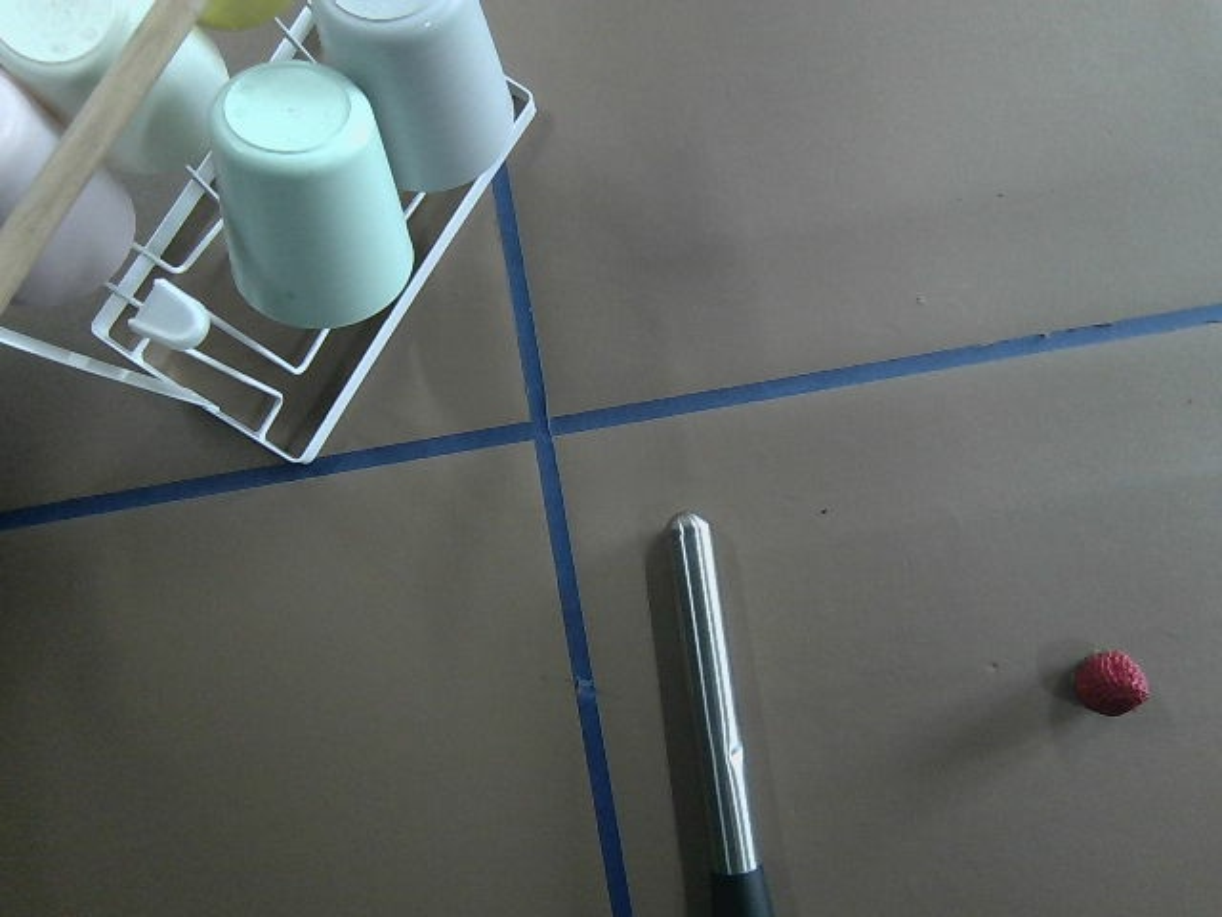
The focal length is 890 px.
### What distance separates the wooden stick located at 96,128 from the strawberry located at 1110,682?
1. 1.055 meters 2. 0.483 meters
2.

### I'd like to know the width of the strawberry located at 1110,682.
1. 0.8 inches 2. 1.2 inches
2.

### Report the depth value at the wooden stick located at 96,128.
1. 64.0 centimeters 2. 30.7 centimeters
2.

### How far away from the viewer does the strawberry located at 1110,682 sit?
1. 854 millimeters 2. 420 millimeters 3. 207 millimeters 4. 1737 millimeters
2.

